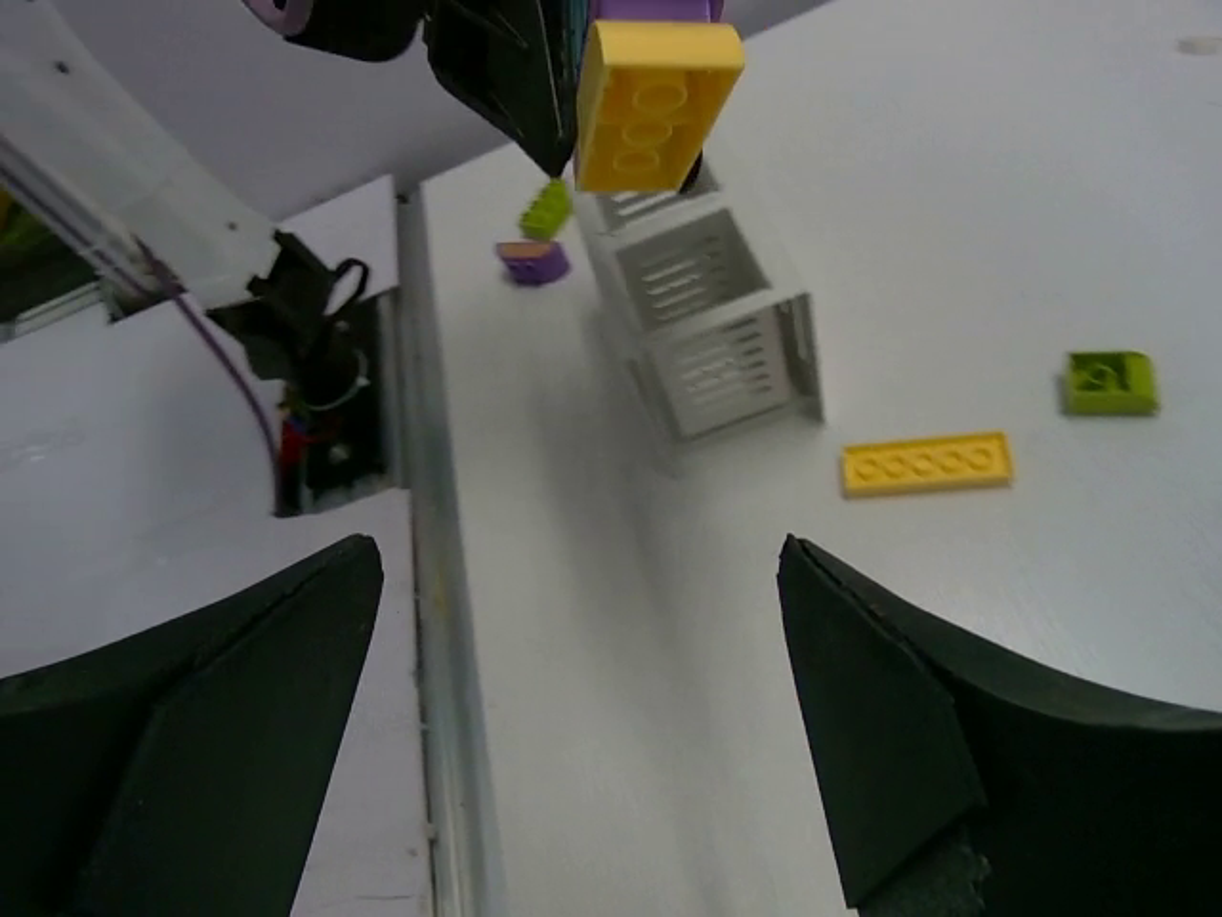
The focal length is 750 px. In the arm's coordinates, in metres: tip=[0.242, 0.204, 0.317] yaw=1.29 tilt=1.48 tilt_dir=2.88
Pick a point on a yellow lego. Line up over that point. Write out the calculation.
Yellow lego: pixel (951, 463)
Going straight down, the gripper lands at: (761, 808)
Offset right in the picture ≈ 0.136 m
Offset up in the picture ≈ 0.184 m
Picture right, in the arm's axes = (cos(yaw), sin(yaw)) = (cos(1.29), sin(1.29)) = (0.277, 0.961)
Picture up, in the arm's axes = (-sin(yaw), cos(yaw)) = (-0.961, 0.277)
Move = offset right × picture right + offset up × picture up = 0.136 × (0.277, 0.961) + 0.184 × (-0.961, 0.277) = (-0.139, 0.182) m
New position = tip + move = (0.242, 0.204) + (-0.139, 0.182) = (0.103, 0.386) m
Distance to move = √((-0.139)² + 0.182²) = 0.229 m
Lined up already (within 0.02 m)? 0.229 ≥ 0.02, so no
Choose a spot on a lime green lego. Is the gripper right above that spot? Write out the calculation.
Lime green lego: pixel (1114, 381)
Going straight down, the gripper lands at: (761, 808)
Offset right in the picture ≈ 0.235 m
Offset up in the picture ≈ 0.218 m
Picture right, in the arm's axes = (cos(yaw), sin(yaw)) = (cos(1.29), sin(1.29)) = (0.277, 0.961)
Picture up, in the arm's axes = (-sin(yaw), cos(yaw)) = (-0.961, 0.277)
Move = offset right × picture right + offset up × picture up = 0.235 × (0.277, 0.961) + 0.218 × (-0.961, 0.277) = (-0.144, 0.286) m
New position = tip + move = (0.242, 0.204) + (-0.144, 0.286) = (0.098, 0.490) m
Distance to move = √((-0.144)² + 0.286²) = 0.320 m
Lined up (within 0.02 m)? 0.320 ≥ 0.02, so no
